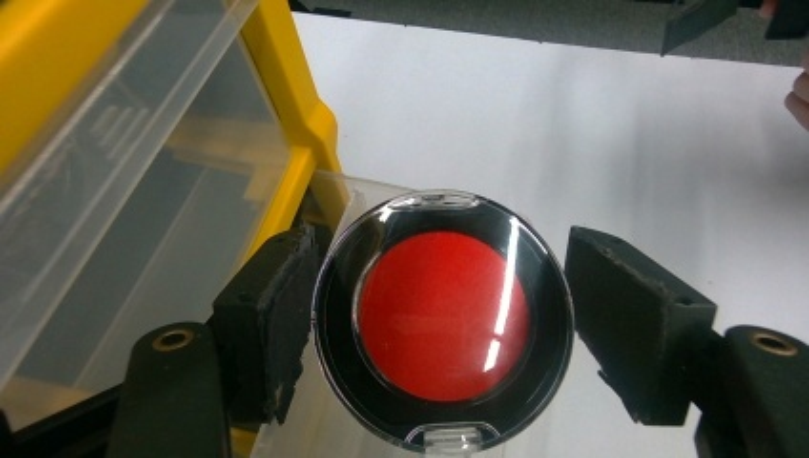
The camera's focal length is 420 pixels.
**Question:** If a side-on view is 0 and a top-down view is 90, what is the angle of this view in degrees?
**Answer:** 62 deg

